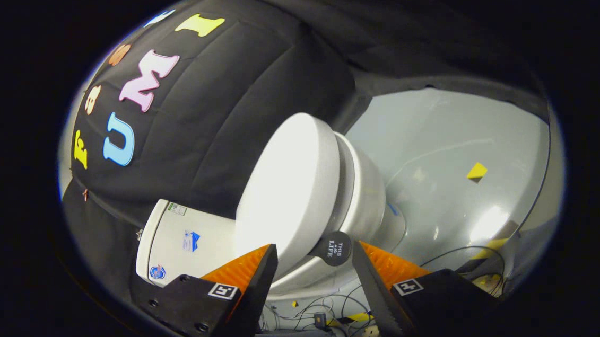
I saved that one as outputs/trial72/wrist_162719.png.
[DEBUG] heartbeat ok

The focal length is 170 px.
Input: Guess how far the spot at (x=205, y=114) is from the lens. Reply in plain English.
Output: Close to 0.648 m.
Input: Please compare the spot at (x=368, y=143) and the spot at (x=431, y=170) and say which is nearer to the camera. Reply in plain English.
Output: The spot at (x=431, y=170) is closest.
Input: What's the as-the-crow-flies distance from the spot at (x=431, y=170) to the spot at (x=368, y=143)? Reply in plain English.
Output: It comes to 0.300 m.
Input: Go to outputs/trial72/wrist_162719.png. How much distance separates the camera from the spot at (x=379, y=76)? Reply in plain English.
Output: 0.663 m from the camera.
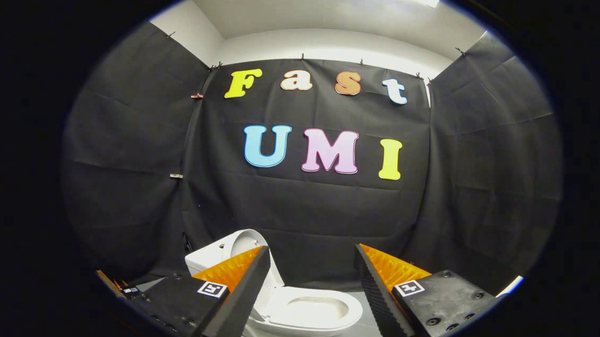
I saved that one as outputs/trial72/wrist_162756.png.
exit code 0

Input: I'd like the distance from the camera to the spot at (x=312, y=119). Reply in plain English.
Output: Looks like 1.107 m.
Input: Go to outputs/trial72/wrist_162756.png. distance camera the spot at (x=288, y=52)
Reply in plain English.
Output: 1.310 m, roughly.
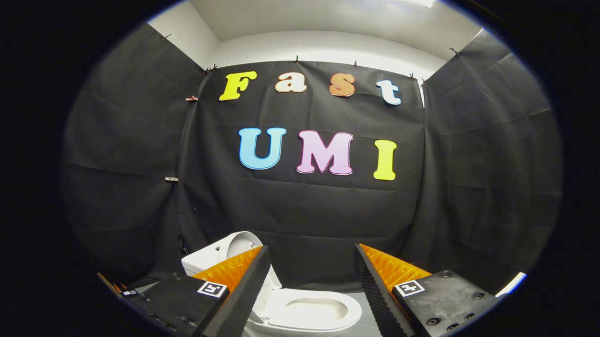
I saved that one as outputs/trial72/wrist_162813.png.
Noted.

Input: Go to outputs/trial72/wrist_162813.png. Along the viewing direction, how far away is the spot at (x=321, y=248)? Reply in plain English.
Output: 0.937 m from the camera.
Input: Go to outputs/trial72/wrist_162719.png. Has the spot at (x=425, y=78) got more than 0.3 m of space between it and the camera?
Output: Yes
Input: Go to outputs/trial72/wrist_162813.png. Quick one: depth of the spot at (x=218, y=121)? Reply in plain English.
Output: About 1.150 m.
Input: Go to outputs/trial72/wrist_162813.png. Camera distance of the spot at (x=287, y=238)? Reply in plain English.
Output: Its depth is about 0.963 m.
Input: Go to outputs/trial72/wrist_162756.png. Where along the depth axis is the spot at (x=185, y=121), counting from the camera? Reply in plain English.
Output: The spot at (x=185, y=121) sits about 1.126 m away.
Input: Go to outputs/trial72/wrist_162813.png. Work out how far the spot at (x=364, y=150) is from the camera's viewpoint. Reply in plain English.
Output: I'd estimate 1.039 m.
